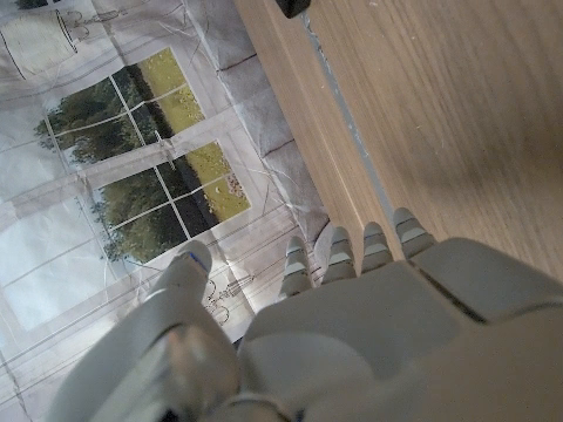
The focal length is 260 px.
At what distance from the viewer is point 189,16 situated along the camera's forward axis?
1.856ft

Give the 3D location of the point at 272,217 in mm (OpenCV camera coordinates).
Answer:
(-16, 12, 519)

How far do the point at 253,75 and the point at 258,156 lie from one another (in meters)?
0.159

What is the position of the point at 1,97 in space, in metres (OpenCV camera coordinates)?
(-0.505, -0.188, 0.507)

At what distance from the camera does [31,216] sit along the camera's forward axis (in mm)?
450

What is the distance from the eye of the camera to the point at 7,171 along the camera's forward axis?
0.462 m

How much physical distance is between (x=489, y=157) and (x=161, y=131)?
53.5 cm

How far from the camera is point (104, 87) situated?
1.755 ft

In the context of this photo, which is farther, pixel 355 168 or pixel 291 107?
pixel 291 107

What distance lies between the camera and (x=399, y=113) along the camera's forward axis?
201 mm

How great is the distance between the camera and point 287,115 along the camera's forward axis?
51.9cm

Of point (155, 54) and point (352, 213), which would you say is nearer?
point (352, 213)

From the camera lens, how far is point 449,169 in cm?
17.5

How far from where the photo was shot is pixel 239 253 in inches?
19.38

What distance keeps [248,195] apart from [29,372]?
443 mm

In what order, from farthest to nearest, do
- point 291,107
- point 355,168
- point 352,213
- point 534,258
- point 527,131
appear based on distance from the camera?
1. point 291,107
2. point 352,213
3. point 355,168
4. point 534,258
5. point 527,131

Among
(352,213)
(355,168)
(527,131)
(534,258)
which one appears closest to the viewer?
(527,131)

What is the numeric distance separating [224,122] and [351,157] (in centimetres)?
31.8

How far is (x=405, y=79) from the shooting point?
18.2 cm

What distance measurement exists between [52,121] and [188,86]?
24.7 cm

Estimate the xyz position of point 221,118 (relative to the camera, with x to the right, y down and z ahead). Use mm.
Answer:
(-121, -172, 543)

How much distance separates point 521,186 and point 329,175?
301 mm
